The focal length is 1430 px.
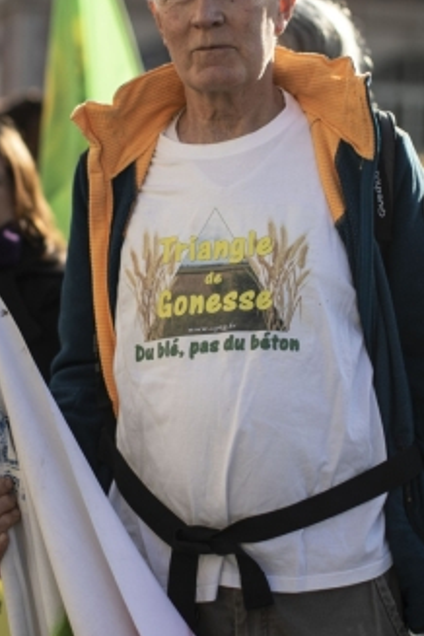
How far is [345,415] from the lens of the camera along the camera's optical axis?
236 cm

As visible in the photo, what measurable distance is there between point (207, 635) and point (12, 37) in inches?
1148

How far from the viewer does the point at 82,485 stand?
247 centimetres

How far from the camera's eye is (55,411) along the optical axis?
8.40 feet

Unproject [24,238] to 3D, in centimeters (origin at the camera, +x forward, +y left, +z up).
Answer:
(348, 46, 20)

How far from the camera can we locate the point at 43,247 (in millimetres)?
3488

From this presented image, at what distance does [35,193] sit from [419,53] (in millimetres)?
28215

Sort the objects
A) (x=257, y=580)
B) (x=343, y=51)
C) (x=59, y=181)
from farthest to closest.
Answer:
(x=59, y=181), (x=343, y=51), (x=257, y=580)

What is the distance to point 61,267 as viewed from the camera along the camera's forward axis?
345 cm

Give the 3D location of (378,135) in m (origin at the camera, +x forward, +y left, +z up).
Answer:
(2.45, -0.28, 0.31)

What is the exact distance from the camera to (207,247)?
2.43 metres

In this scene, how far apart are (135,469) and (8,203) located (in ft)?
3.94

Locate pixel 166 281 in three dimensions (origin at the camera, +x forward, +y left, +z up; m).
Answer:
(2.46, 0.08, 0.06)

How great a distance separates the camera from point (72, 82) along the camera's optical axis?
5208 millimetres

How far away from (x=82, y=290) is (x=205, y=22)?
1.93ft

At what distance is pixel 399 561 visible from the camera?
2404 millimetres

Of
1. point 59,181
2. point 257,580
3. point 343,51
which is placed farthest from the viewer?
point 59,181

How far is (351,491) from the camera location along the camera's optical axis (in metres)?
2.35

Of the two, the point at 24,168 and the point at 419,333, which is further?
the point at 24,168

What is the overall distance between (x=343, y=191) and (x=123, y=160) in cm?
43

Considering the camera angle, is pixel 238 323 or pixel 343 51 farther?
pixel 343 51

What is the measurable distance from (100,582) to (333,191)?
78cm
